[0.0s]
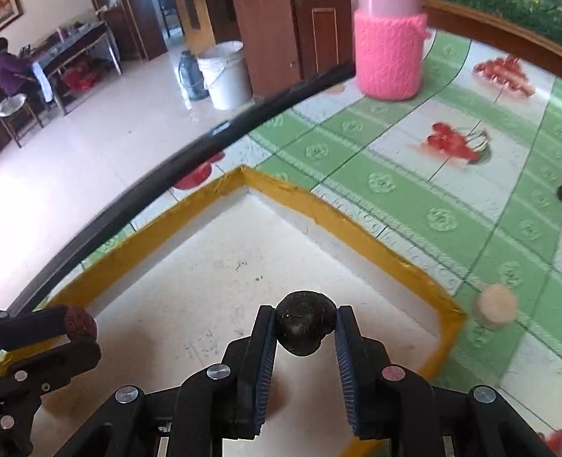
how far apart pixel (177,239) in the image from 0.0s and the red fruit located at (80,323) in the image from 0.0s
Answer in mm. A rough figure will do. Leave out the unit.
101
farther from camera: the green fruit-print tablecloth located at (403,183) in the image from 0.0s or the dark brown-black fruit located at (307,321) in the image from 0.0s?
green fruit-print tablecloth
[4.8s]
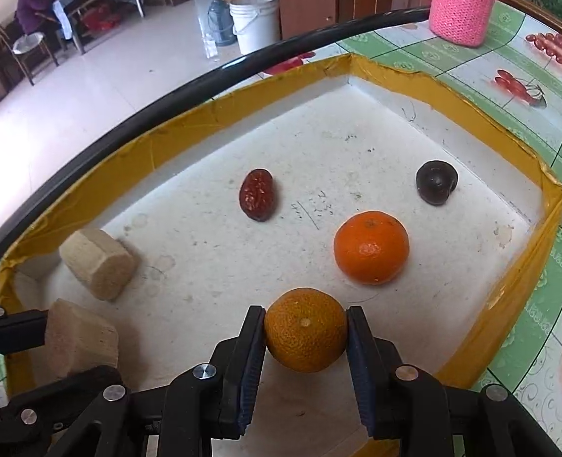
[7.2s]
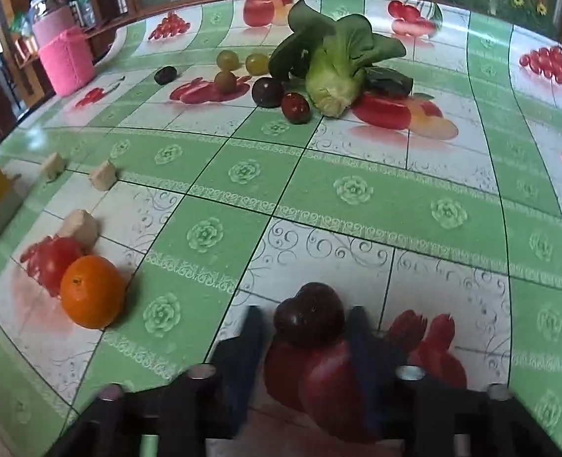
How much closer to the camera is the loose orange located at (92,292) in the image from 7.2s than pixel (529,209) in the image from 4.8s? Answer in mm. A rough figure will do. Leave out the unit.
25
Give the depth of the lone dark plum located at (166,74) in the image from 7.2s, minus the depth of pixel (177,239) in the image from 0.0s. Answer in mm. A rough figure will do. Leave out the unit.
78
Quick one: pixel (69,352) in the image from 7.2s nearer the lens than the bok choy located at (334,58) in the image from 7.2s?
Yes
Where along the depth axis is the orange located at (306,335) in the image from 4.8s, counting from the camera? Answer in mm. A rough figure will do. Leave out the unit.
98
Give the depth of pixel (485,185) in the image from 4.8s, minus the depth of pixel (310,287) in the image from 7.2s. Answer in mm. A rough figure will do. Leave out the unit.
45
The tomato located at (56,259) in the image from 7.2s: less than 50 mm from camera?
No
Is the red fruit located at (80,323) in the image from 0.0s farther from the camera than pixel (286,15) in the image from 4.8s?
No
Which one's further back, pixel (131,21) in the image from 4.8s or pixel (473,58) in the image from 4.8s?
pixel (131,21) in the image from 4.8s
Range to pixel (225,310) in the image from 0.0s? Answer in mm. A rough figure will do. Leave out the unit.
187
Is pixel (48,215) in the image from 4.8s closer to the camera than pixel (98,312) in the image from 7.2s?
No
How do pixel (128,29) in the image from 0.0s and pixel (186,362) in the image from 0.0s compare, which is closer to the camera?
pixel (186,362) in the image from 0.0s
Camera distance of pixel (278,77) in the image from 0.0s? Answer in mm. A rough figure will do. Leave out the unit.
1425
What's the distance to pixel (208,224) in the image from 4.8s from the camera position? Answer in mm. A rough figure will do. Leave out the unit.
170
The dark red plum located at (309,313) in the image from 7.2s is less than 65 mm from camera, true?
No
